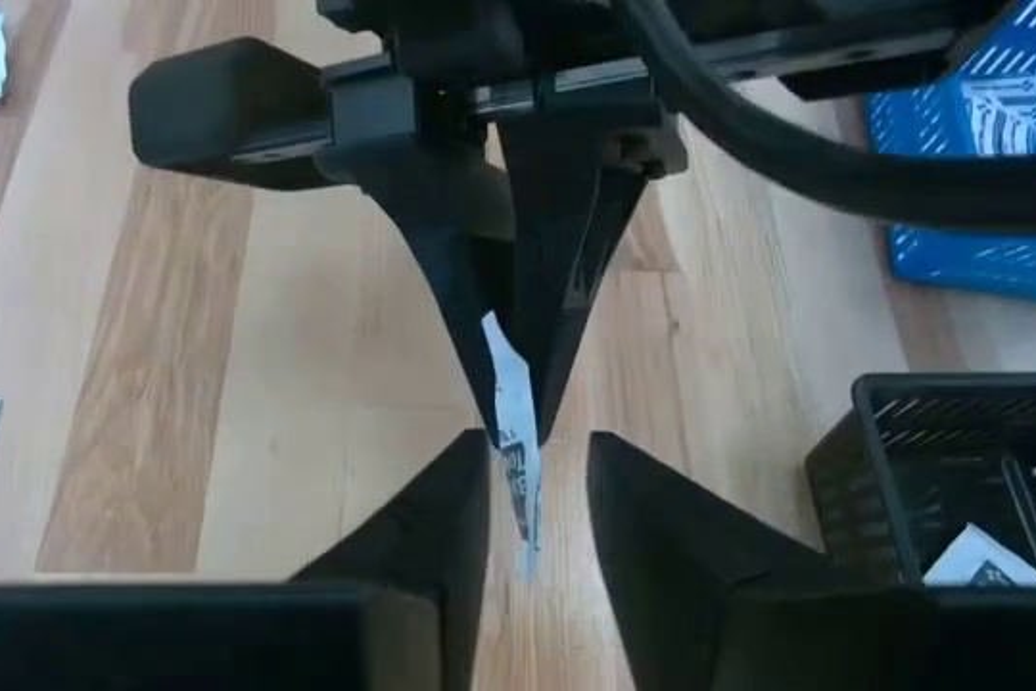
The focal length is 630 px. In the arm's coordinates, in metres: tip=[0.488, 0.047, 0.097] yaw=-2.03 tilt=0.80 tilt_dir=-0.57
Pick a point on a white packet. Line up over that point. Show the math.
White packet: at (515, 440)
Going straight down, the gripper lands at: (476, 536)
Error right in the image ~ 0.002 m
Error up in the image ~ 0.012 m
Image right, in the arm's axes = (cos(yaw), sin(yaw)) = (cos(-2.03), sin(-2.03)) = (-0.443, -0.896)
Image up, in the arm's axes = (-sin(yaw), cos(yaw)) = (0.896, -0.443)
Move = error right * image right + error up * image up = 0.002 * (-0.443, -0.896) + 0.012 * (0.896, -0.443) = (0.010, -0.007) m
New position = tip + move = (0.488, 0.047) + (0.010, -0.007) = (0.498, 0.040) m
Distance to move = sqrt(0.010**2 + (-0.007)**2) = 0.012 m
Lined up to begin with (within 0.02 m)? 0.012 < 0.02, so yes
